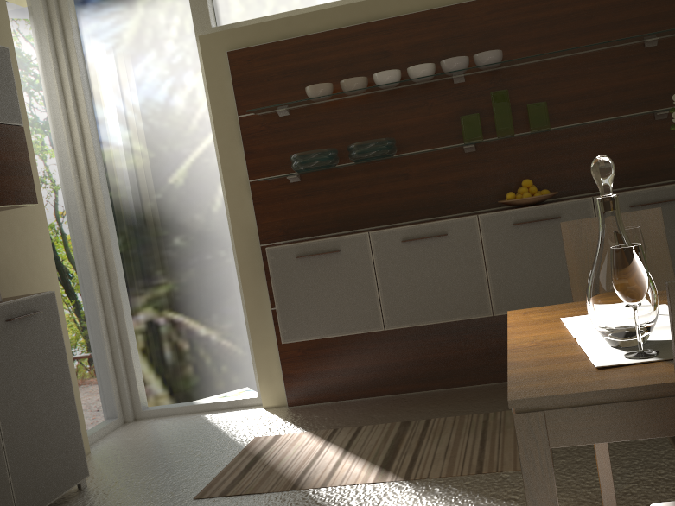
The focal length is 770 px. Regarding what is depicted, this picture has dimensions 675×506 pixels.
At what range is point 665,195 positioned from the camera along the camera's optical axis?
3943mm

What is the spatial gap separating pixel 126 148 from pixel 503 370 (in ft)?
9.25

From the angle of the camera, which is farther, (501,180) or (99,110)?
(99,110)

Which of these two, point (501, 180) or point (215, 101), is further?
point (215, 101)

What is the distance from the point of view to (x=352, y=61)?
4581 millimetres

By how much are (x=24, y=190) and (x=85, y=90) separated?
5.06 ft

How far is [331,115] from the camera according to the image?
464 cm

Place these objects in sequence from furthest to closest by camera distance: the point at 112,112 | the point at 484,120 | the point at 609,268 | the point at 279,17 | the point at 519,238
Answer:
the point at 112,112, the point at 279,17, the point at 484,120, the point at 519,238, the point at 609,268

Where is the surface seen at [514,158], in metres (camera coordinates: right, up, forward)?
(1.03, 0.55, 4.43)

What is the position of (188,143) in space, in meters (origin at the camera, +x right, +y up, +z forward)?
(-0.96, 0.71, 5.02)

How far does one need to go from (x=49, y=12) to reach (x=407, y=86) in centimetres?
243

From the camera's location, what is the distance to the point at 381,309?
4.35 meters

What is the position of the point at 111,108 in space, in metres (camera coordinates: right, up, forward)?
(-1.49, 0.95, 5.12)

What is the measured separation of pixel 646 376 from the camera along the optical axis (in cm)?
144

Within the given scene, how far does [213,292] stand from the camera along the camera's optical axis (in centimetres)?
508

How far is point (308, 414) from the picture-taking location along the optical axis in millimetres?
4642

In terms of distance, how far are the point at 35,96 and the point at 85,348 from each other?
5.25 ft

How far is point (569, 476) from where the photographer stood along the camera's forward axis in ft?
9.88

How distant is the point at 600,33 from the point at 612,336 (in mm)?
3096

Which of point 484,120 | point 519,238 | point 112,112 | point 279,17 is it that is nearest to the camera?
point 519,238

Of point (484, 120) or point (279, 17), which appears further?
point (279, 17)

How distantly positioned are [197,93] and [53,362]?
6.55 feet

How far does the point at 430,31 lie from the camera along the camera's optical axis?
4.46 m
